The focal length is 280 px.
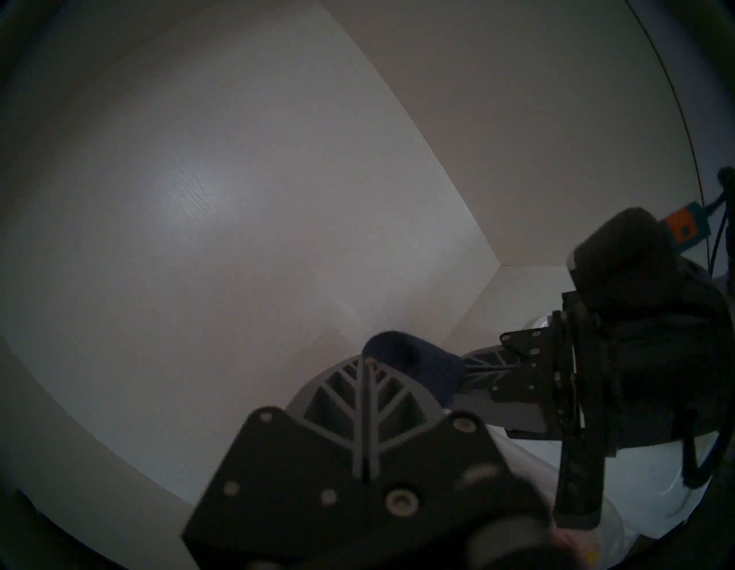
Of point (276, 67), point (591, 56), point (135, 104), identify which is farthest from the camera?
point (276, 67)

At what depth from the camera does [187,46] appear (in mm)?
437

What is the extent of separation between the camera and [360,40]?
575 millimetres

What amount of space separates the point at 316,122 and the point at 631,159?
0.593m

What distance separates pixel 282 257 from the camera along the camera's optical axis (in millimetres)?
551

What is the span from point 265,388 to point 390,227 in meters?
0.445

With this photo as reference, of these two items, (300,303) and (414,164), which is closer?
(300,303)

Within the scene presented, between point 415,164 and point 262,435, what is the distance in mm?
708

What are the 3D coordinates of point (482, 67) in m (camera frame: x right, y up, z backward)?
(0.213, 0.395, -0.451)

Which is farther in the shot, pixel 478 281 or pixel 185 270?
pixel 478 281

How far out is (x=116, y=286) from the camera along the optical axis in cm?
42.6

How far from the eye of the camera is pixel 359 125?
1.987ft

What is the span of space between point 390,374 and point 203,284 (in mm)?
496

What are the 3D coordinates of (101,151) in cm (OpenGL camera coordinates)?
(-47.0, 23.5, -39.5)

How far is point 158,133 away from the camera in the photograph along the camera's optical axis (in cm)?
43.8

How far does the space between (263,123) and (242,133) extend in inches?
1.83

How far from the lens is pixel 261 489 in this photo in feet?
0.172

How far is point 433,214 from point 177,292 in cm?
59.3

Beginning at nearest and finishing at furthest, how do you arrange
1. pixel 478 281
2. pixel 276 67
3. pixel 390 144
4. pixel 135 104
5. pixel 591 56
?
pixel 591 56 < pixel 135 104 < pixel 276 67 < pixel 390 144 < pixel 478 281

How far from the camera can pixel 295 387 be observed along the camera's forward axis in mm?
573

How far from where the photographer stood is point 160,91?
0.429 metres

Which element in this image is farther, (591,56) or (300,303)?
(300,303)

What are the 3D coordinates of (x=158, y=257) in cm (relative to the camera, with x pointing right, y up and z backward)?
(-36.8, 4.6, -45.6)
